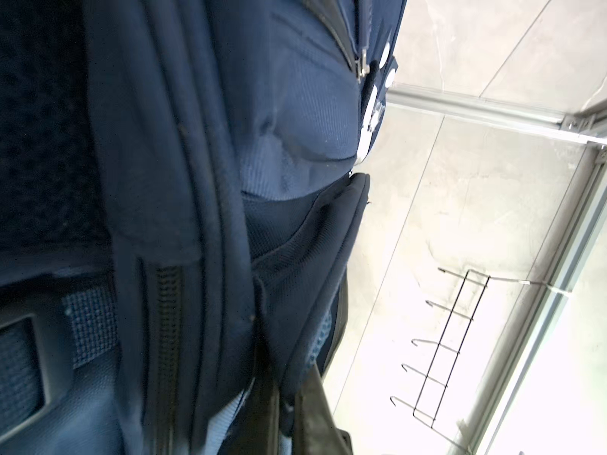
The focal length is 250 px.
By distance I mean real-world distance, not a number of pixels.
The distance of pixel [398, 312] from pixel [445, 307] is about four inches.
The distance of pixel [521, 362] from pixel [379, 350] is about eleven inches.
The distance of pixel [395, 218] from pixel [433, 276] is about six inches.
Pixel [445, 307] lies at roughly twenty-four inches from the camera.
Along the camera's viewing axis, pixel [379, 350] is twenty-six inches out.
The depth of pixel [398, 312] is twenty-six inches.
The range from the camera to pixel [395, 218] is twenty-five inches.
